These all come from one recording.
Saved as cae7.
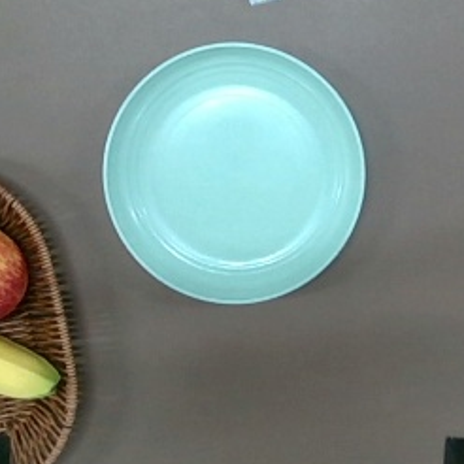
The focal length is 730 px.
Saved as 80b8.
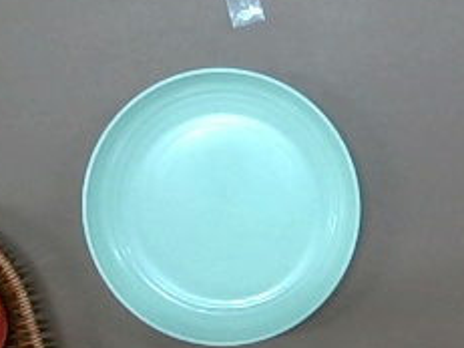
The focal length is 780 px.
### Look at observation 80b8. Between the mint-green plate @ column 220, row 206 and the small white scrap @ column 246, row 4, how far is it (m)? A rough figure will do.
The straight-line distance between the small white scrap @ column 246, row 4 and the mint-green plate @ column 220, row 206 is 0.15 meters.

